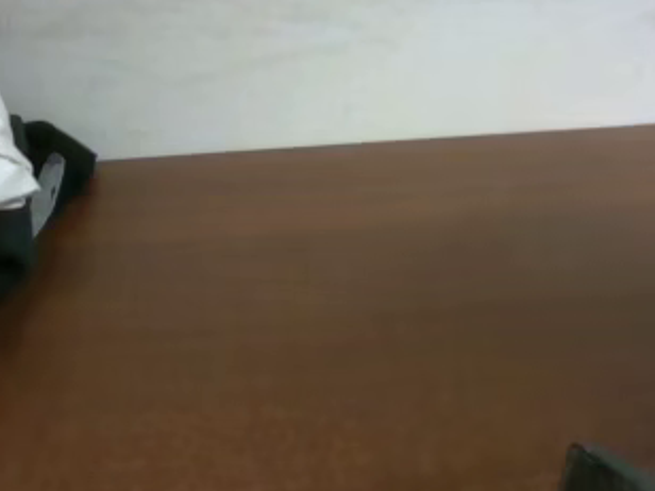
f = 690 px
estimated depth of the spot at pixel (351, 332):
16 inches
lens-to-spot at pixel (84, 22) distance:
21 inches
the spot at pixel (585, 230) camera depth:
20 inches
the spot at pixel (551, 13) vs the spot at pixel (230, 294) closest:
the spot at pixel (230, 294)
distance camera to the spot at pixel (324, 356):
15 inches
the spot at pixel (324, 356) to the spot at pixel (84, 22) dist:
14 inches
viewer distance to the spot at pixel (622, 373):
15 inches
